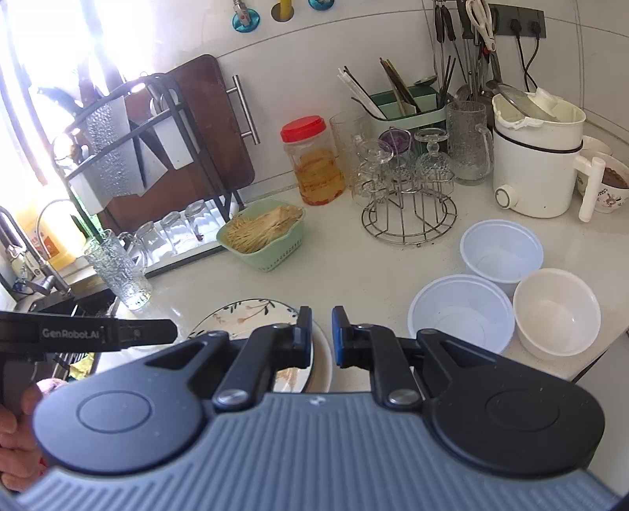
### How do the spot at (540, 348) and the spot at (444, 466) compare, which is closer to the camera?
the spot at (444, 466)

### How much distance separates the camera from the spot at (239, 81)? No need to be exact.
approximately 0.50 m

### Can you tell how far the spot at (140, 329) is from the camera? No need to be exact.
approximately 0.16 m

